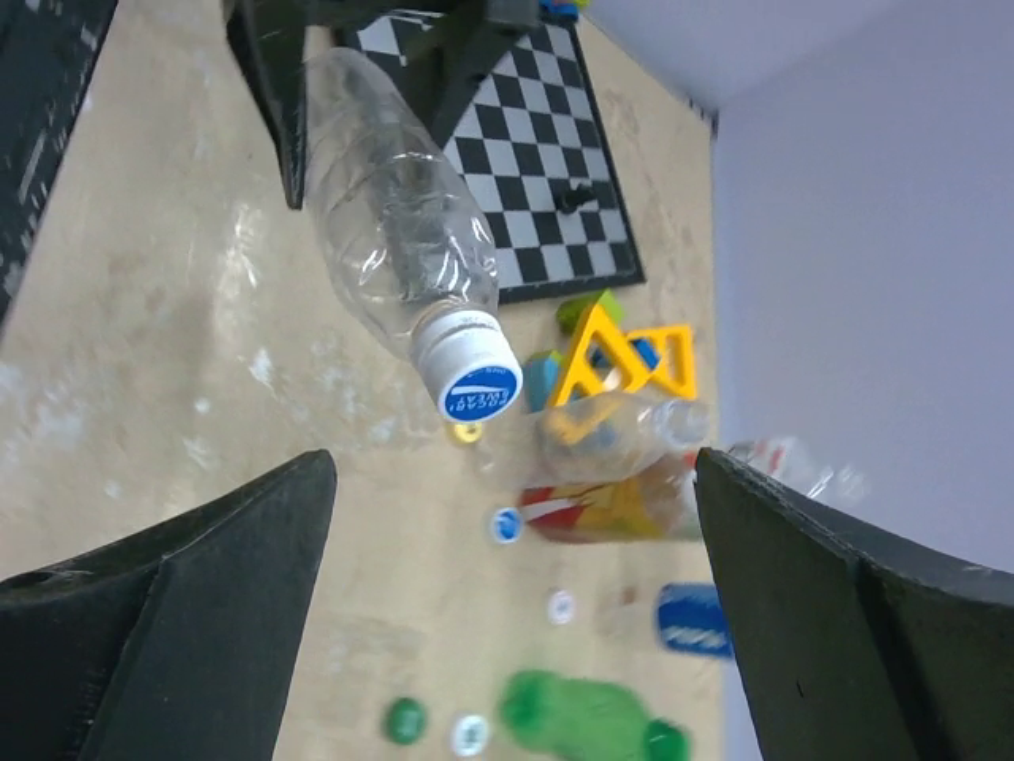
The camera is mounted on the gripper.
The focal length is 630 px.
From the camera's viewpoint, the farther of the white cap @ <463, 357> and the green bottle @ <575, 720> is the green bottle.
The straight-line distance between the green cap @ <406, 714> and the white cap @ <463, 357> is 35.2 cm.
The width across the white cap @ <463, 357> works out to 2.9 cm.
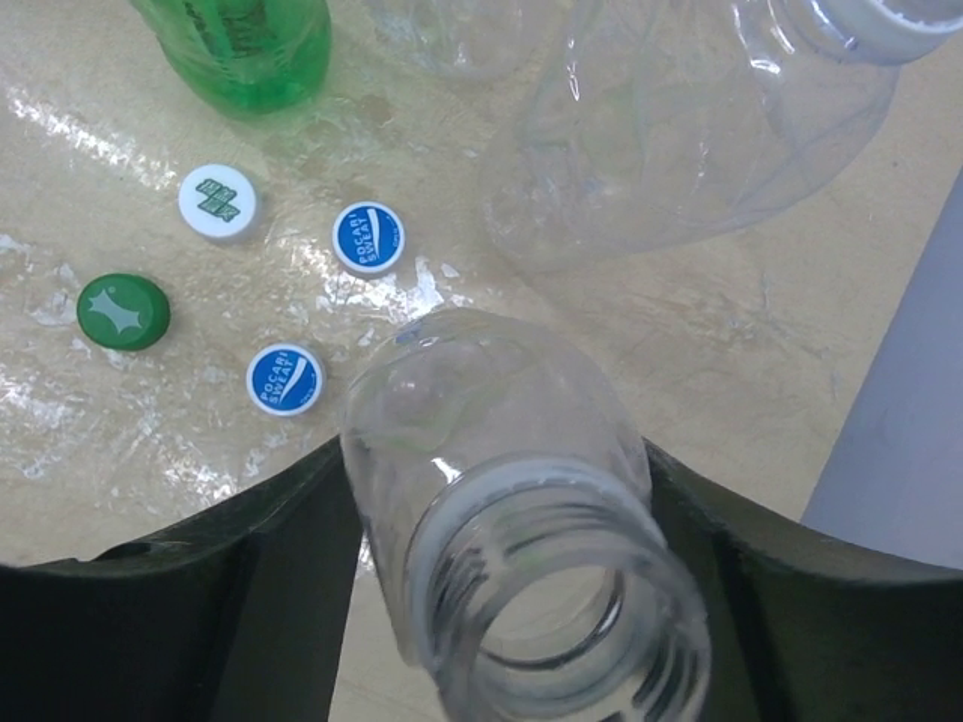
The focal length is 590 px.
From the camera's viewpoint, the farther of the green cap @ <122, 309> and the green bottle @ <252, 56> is the green cap.
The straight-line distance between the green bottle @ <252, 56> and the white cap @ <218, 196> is 6.4 cm.
